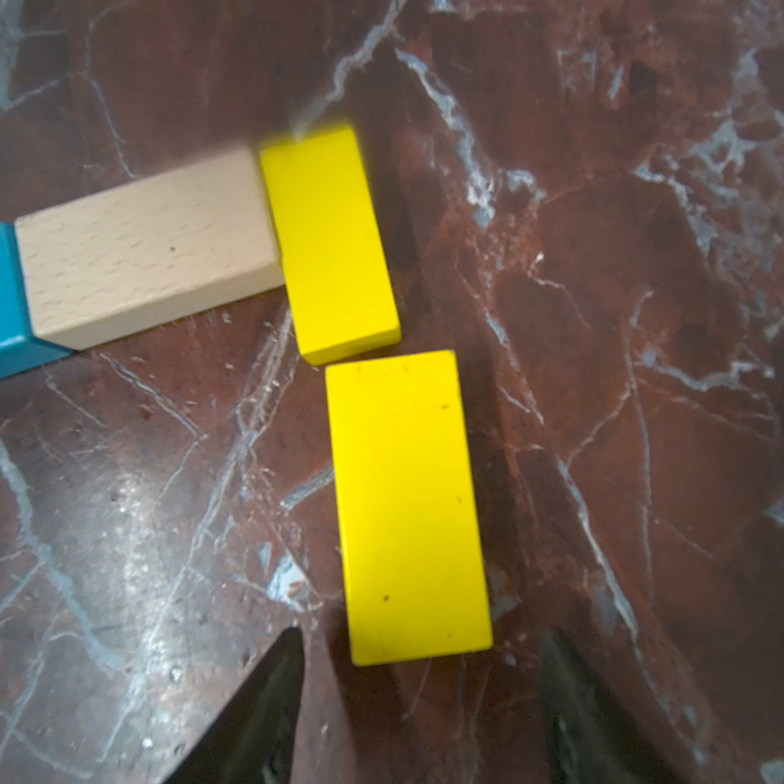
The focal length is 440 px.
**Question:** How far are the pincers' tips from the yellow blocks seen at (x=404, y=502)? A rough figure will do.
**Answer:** approximately 3 centimeters

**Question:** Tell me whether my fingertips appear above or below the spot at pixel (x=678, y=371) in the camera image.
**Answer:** below

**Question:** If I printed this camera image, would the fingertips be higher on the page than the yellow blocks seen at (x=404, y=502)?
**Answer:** no

